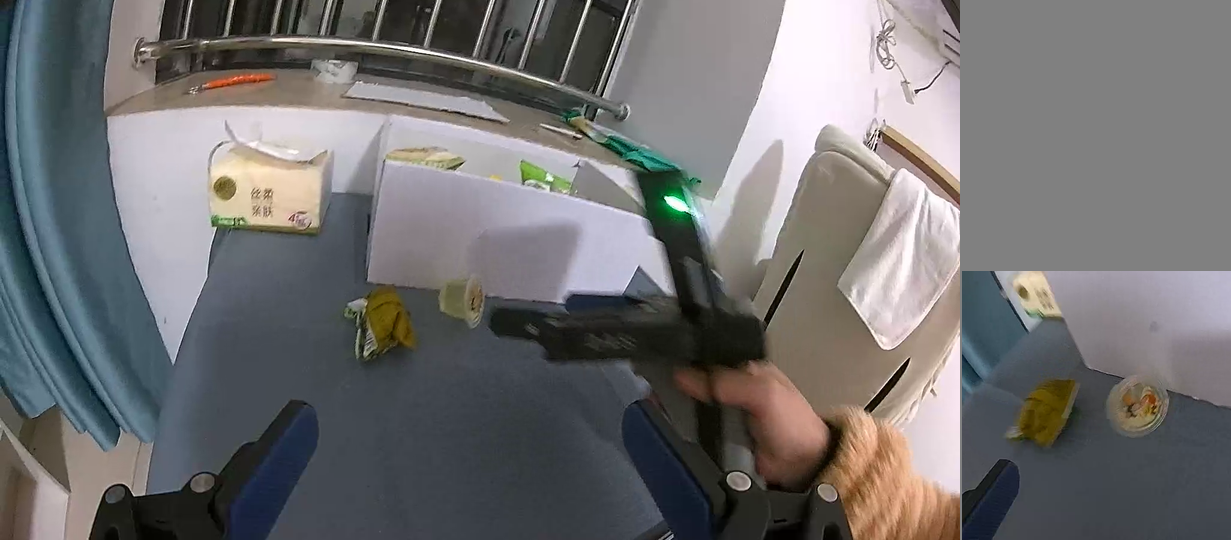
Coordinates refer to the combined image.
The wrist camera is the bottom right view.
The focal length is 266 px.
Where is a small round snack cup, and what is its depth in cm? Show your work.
Pixel: (1138, 407)
Endpoints: (1111, 389), (1160, 424)
Size in pixels = √((1160 - 1111)² + (424 - 389)²) = 60 px
True size ≈ 4.4 cm
Distance from the camera = focal length × true size / size in pixels = 266 × 4.4 / 60 = 19.5 cm
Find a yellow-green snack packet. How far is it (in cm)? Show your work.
Pixel: (1047, 411)
Endpoints: (1030, 440), (1063, 379)
Size in pixels = √((1063 - 1030)² + (440 - 379)²) = 69 px
True size ≈ 5.8 cm
Distance from the camera = focal length × true size / size in pixels = 266 × 5.8 / 69 = 22.4 cm
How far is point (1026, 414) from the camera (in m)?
0.206
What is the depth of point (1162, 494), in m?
0.161
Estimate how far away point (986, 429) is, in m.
0.248
